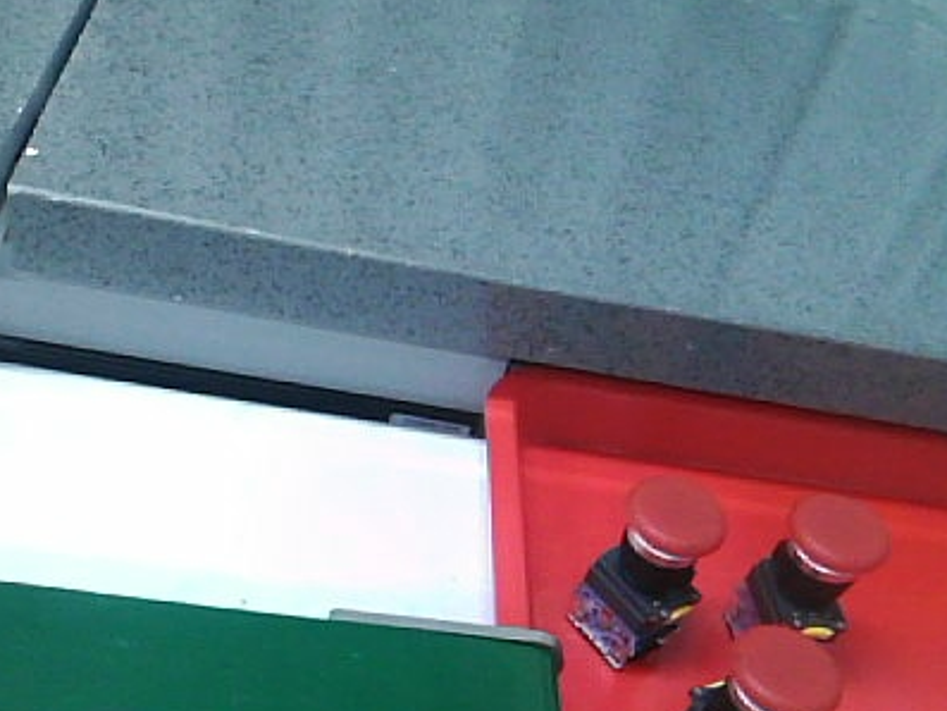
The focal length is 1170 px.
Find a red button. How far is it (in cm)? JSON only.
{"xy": [673, 516], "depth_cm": 42.9}
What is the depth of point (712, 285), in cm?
50.8
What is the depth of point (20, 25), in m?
0.548
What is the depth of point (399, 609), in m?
0.475
